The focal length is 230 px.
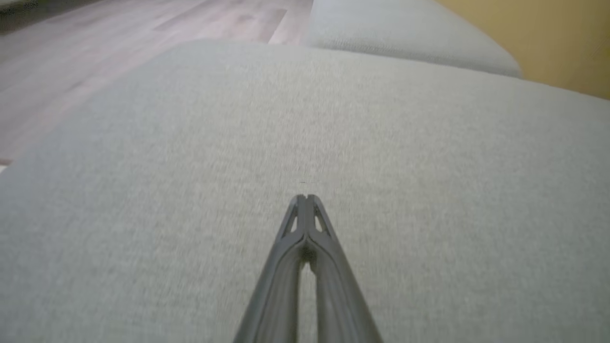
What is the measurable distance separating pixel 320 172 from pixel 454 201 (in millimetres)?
101

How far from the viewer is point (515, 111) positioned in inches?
10.14

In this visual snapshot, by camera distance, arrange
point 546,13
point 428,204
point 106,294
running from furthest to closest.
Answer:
point 546,13 > point 428,204 > point 106,294

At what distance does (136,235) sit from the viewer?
0.141 m

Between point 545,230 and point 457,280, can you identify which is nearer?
point 457,280

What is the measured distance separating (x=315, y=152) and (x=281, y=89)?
10.4cm

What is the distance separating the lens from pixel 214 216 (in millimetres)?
151

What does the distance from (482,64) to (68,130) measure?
0.755 m

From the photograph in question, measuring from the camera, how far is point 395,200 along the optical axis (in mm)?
167

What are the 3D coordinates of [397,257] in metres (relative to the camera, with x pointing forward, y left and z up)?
(0.144, -0.058, -0.047)

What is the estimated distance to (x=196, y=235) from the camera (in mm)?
144

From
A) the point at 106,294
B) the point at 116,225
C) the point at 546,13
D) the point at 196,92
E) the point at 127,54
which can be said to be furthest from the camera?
the point at 127,54

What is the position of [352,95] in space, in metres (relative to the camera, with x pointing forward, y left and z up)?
(0.252, -0.052, 0.093)

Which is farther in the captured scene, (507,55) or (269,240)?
(507,55)

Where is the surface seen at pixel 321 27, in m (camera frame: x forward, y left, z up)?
(0.577, -0.044, 0.386)

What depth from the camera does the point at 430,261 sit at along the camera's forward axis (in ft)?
0.469

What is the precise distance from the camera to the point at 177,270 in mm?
131

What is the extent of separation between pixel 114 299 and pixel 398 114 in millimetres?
262

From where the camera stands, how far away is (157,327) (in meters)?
0.116

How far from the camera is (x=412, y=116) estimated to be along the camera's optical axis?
232mm

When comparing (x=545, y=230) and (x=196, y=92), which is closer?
(x=545, y=230)

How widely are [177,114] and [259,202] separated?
0.131 meters

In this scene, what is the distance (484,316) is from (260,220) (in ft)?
0.470
